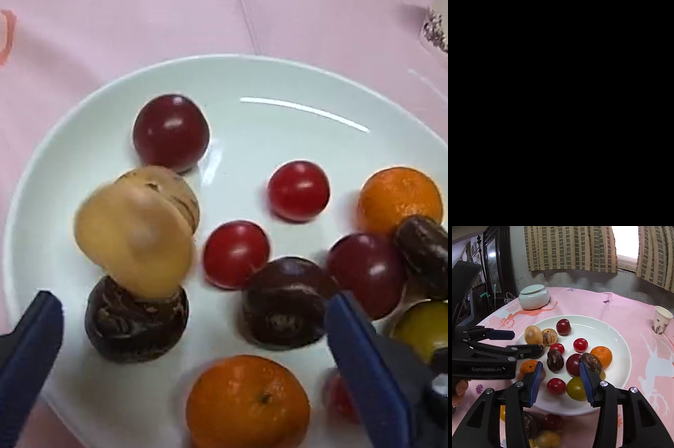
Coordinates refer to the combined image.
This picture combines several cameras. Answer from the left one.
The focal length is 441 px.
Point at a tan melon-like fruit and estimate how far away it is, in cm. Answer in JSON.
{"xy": [136, 242], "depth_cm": 16.0}
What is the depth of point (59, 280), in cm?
18.5
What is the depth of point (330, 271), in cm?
18.2
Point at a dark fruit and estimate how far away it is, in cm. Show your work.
Pixel: (136, 325)
Opposite edges: (85, 316), (183, 331)
Apparent span = √((183 - 85)² + (331 - 316)²) = 99 px
Physical span ≈ 3.9 cm
Depth = focal length · physical span / apparent span = 441 · 3.9 / 99 = 17.4 cm
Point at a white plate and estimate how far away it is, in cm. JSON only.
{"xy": [265, 70], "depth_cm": 27.3}
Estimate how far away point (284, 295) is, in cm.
16.4
